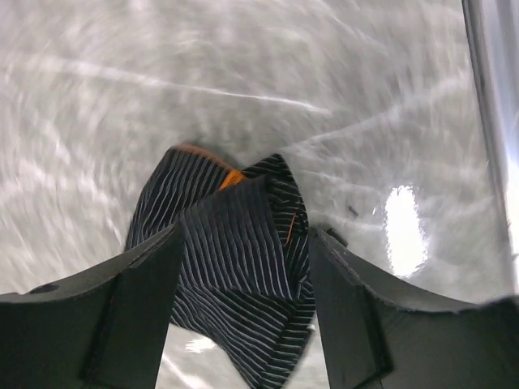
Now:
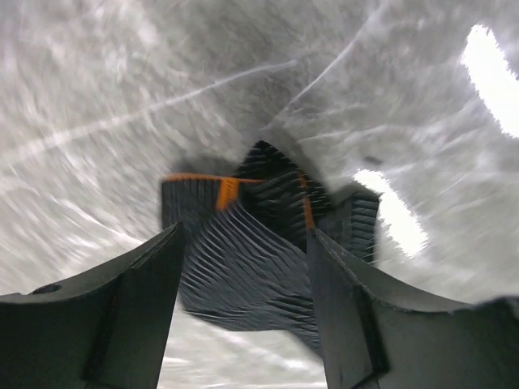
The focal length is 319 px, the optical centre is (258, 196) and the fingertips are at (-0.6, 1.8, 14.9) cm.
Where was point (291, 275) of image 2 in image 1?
[262, 270]
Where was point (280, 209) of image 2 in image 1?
[276, 210]
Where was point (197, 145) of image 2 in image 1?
[217, 136]
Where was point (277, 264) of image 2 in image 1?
[257, 254]
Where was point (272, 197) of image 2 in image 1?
[278, 196]
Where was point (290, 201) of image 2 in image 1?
[284, 209]
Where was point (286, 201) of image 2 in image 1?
[282, 207]
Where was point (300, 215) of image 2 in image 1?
[286, 226]
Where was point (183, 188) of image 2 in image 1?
[193, 161]
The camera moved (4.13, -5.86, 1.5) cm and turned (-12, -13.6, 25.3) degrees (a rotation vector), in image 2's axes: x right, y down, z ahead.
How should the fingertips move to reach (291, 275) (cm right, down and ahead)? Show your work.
Same point in image 1: (262, 270)
Lens distortion: small
Corrected for the turn = (262, 270) rotated by (12, 13.6, -25.3) degrees = (354, 180)
Parallax in y = 180 − 275 = -95 px
Pixels from centre = 180 − 196 = -16 px
Depth = (focal length × move down − pixels from centre × move ahead) / parallax = (319 × (-5.86) − (-16) × 1.5) / (-95) = (-1869.34 − (-24)) / (-95) = -1845.34 / (-95) = 19.4 cm
Right of the camera = (x − centre x) × depth / focal length = (291 − 258) × 19.4 / 319 = 2.0 cm
Down from the camera = (y − centre y) × depth / focal length = (275 − 196) × 19.4 / 319 = 4.8 cm
Offset = (right, down, depth) − fingertips = (2.0, 4.8, 19.4) − (-0.6, 1.8, 14.9) = (2.6, 3.0, 4.5) cm
Between the fingers? no
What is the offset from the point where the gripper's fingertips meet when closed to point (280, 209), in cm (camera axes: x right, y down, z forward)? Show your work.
Same point in image 1: (276, 210)
Lens distortion: small
Corrected for the turn = (276, 210) rotated by (12, 13.6, -25.3) degrees = (343, 117)
Parallax in y = 117 − 209 = -92 px
Pixels from centre = 117 − 196 = -79 px
Depth = (focal length × move down − pixels from centre × move ahead) / parallax = (319 × (-5.86) − (-79) × 1.5) / (-92) = (-1869.34 − (-118.5)) / (-92) = -1750.84 / (-92) = 19.0 cm
Right of the camera = (x − centre x) × depth / focal length = (280 − 258) × 19.0 / 319 = 1.3 cm
Down from the camera = (y − centre y) × depth / focal length = (209 − 196) × 19.0 / 319 = 0.8 cm
Offset = (right, down, depth) − fingertips = (1.3, 0.8, 19.0) − (-0.6, 1.8, 14.9) = (1.9, -1.0, 4.1) cm
Between the fingers? no
